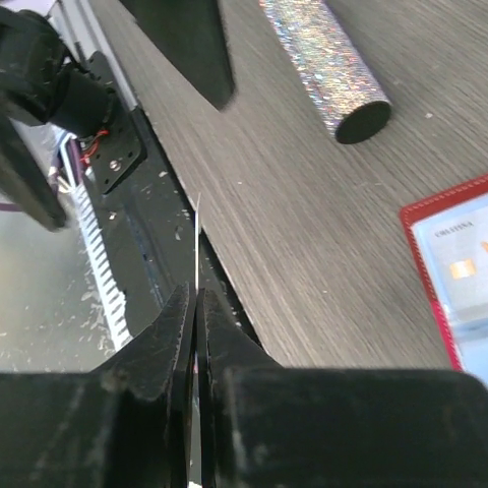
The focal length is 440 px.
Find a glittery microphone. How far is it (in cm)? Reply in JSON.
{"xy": [340, 83], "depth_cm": 26.8}
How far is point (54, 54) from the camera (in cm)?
40.8
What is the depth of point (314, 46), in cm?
28.5
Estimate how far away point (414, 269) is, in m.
0.251
